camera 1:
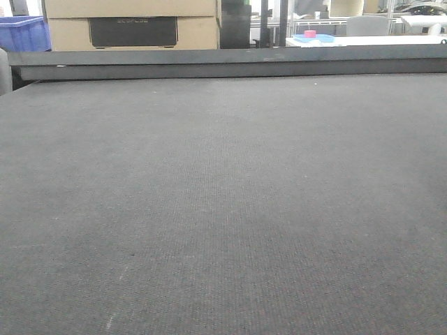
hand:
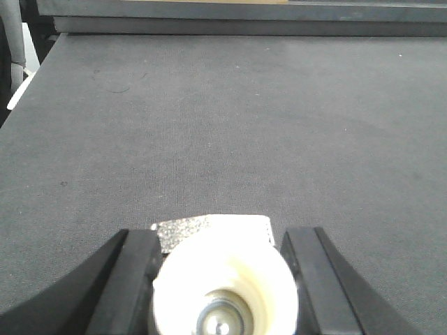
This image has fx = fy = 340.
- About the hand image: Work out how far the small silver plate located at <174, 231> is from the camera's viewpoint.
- 148 mm
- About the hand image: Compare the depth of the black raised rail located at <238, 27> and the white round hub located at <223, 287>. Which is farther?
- the black raised rail
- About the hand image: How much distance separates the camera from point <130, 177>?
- 479 mm
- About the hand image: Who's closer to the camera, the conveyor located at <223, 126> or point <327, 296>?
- point <327, 296>
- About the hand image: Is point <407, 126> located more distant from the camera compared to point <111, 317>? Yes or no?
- yes
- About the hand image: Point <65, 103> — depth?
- 621 mm
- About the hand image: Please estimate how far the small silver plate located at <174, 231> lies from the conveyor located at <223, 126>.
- 443 mm
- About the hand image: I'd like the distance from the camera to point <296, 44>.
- 848 mm
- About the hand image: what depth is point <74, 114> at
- 594 mm
